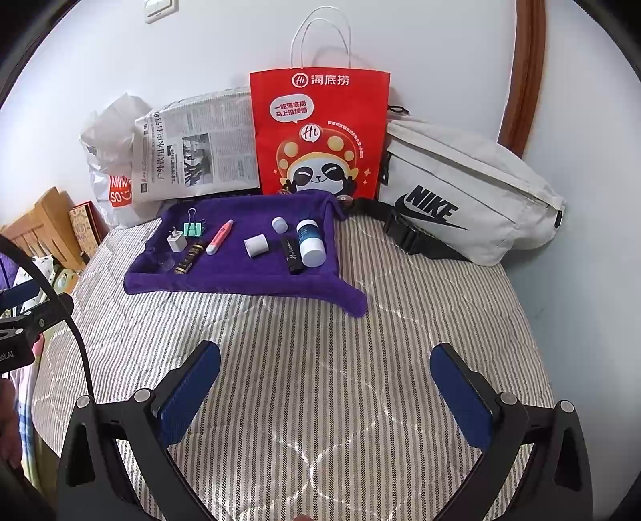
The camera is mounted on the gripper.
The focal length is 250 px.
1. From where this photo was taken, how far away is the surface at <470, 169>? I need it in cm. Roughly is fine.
31 centimeters
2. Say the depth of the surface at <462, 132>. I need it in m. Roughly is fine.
0.30 meters
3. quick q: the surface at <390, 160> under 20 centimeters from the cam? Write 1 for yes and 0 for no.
0
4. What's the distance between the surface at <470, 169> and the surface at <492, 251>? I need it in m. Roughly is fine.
0.15 meters
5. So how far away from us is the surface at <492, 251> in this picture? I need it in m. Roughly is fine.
0.35 meters
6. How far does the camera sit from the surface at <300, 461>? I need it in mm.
195 millimeters
